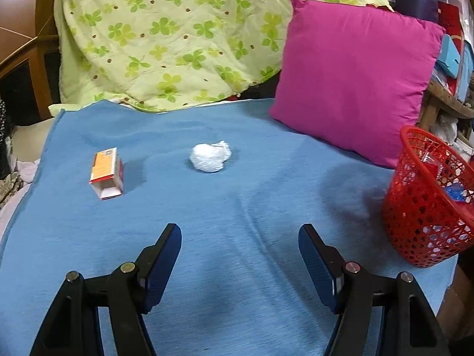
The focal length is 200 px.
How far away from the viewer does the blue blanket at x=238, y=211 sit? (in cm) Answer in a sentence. The camera is separated from the blue blanket at x=238, y=211 by 28.8 centimeters.
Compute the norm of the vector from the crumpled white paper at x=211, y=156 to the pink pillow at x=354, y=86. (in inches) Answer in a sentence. The Euclidean distance from the crumpled white paper at x=211, y=156 to the pink pillow at x=354, y=86 measures 12.4 inches.
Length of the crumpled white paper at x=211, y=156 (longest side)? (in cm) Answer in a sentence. Measured end to end, the crumpled white paper at x=211, y=156 is approximately 7.7 centimeters.
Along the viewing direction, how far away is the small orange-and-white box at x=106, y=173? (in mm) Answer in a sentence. Looking through the camera, the small orange-and-white box at x=106, y=173 is about 289 millimeters away.
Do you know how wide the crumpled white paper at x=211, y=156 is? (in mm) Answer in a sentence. In reality, the crumpled white paper at x=211, y=156 is 51 millimeters wide.
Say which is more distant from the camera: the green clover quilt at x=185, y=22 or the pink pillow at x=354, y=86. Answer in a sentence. Looking at the green clover quilt at x=185, y=22 and the pink pillow at x=354, y=86, the one further back is the green clover quilt.
